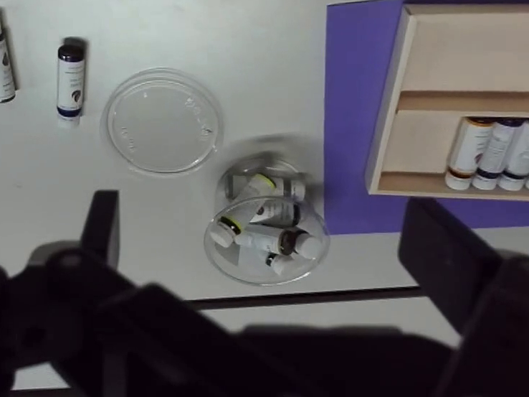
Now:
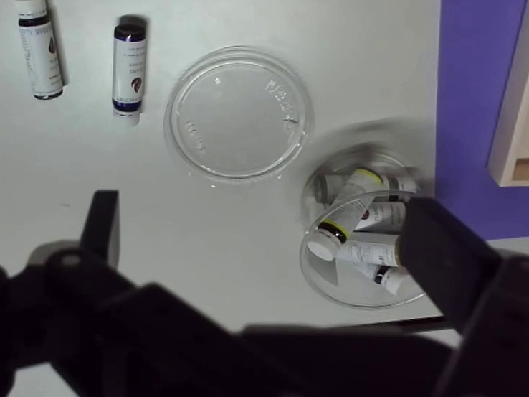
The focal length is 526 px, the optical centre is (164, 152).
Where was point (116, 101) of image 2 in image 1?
[60, 108]
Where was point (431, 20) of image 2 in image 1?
[318, 59]
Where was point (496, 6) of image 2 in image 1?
[369, 52]
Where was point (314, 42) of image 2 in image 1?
[224, 70]
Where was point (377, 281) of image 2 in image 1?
[268, 263]
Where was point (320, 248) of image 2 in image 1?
[217, 237]
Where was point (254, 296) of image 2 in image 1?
[178, 268]
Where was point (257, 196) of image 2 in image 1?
[179, 188]
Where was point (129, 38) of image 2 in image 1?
[69, 59]
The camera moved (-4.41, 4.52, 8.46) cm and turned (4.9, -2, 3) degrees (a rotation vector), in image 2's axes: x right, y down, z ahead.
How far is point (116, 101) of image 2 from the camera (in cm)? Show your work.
In image 1: (60, 108)
Lens distortion: small
Without the rotation = (60, 108) rotated by (-4.9, 2, -3) degrees = (78, 158)
Shift in y = 158 - 101 = 57 px
Pixels from centre = 158 - 152 = 6 px
Depth = (focal length × move down - pixels from centre × move ahead) / shift = (526 × 4.52 - 6 × 8.46) / 57 = (2377.52 - 50.76) / 57 = 2326.76 / 57 = 40.8 cm
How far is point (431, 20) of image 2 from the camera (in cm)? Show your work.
In image 1: (318, 59)
Lens distortion: small
Without the rotation = (318, 59) rotated by (-4.9, 2, -3) degrees = (332, 96)
Shift in x = 332 - 431 = -99 px
Pixels from centre = 332 - 164 = 168 px
Depth = (focal length × move right - pixels from centre × move ahead) / shift = (526 × (-4.41) - 168 × 8.46) / (-99) = (-2319.66 - 1421.28) / (-99) = -3740.94 / (-99) = 37.8 cm
